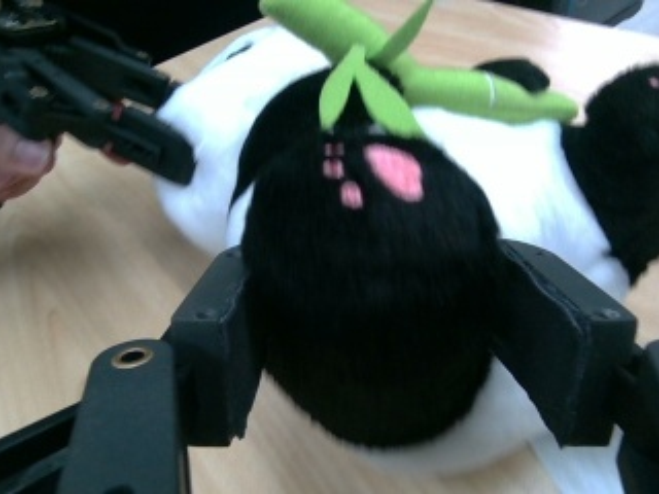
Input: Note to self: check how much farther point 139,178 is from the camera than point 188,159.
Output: 0.146 metres
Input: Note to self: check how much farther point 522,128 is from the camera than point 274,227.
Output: 0.035 metres
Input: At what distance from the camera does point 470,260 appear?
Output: 0.096 metres
